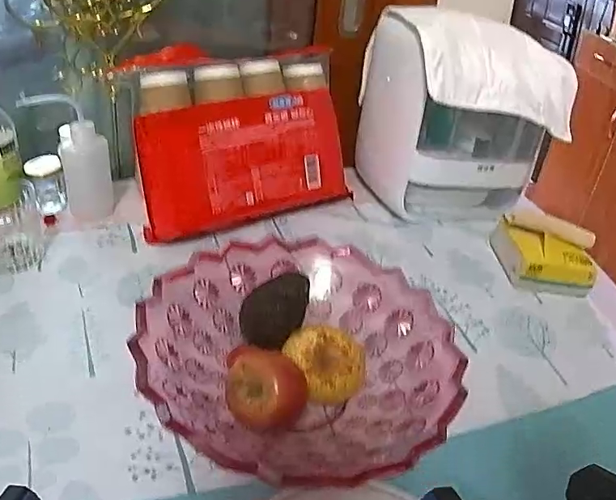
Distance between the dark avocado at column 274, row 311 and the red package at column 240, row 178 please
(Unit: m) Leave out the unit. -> 0.227
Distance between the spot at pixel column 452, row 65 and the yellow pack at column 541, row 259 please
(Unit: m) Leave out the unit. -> 0.265
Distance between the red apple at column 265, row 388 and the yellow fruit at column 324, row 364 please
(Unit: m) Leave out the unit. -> 0.061
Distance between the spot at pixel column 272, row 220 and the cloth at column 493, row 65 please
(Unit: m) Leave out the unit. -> 0.362
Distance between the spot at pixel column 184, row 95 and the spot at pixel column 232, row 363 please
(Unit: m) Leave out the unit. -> 0.317
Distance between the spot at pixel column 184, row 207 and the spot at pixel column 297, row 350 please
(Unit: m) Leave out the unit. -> 0.247
